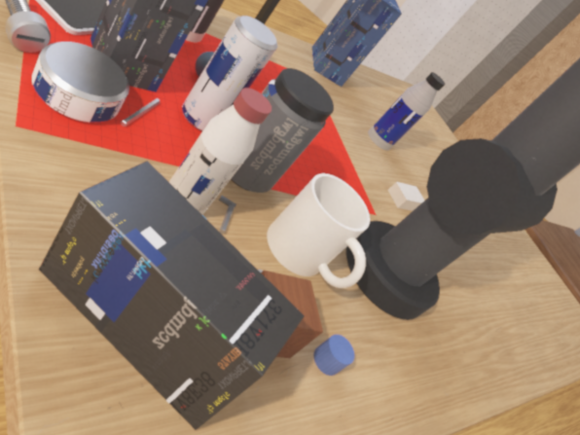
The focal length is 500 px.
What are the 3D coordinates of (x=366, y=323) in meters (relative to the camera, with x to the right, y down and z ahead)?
(0.082, 0.113, 0.544)

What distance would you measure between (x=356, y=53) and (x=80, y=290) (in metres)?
0.68

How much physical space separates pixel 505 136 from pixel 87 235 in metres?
0.38

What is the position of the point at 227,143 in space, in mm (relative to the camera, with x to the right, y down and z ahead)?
(-53, -63, 422)

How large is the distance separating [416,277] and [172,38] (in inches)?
14.72

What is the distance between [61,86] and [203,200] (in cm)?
16.5

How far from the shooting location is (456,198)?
0.49 metres

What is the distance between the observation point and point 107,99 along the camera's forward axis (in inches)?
18.59

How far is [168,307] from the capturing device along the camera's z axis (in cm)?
32.1

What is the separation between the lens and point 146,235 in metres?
0.32

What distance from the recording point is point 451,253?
53.7 centimetres

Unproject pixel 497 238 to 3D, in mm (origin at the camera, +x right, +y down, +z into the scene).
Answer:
(374, 38, 904)

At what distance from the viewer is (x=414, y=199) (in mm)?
757

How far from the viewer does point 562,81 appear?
0.45 meters

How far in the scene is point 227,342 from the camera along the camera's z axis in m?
0.31

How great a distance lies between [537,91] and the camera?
2606 millimetres
